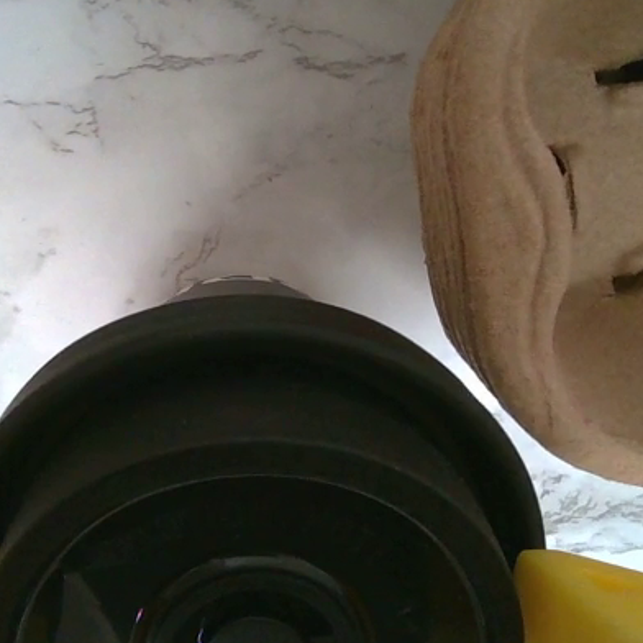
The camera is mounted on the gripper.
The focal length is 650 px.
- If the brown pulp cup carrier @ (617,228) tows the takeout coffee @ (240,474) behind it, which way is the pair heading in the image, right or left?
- right
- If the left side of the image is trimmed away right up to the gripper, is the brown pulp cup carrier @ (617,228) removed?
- no
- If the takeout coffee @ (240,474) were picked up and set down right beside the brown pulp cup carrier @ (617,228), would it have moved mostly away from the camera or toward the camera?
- away from the camera
